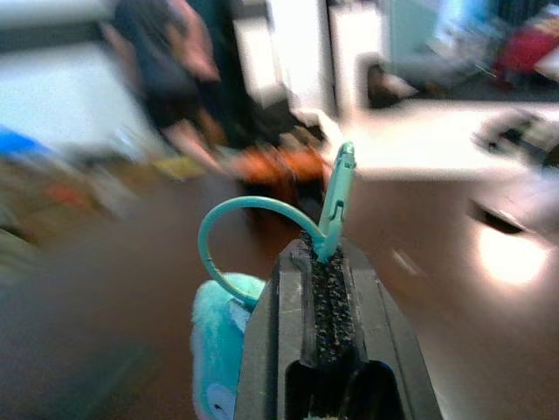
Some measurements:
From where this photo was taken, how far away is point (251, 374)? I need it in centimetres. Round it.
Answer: 7 cm.
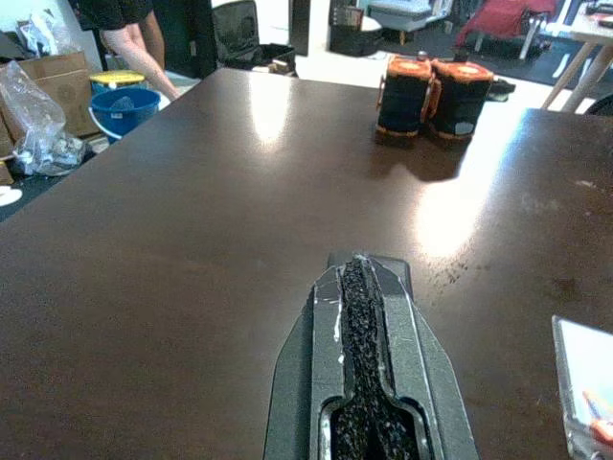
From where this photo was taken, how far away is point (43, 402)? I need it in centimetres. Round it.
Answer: 22 cm.
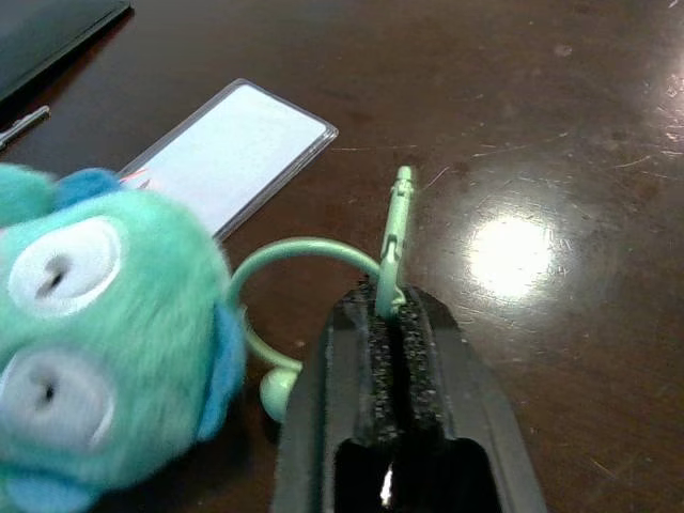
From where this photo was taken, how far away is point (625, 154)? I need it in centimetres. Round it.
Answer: 15 cm.
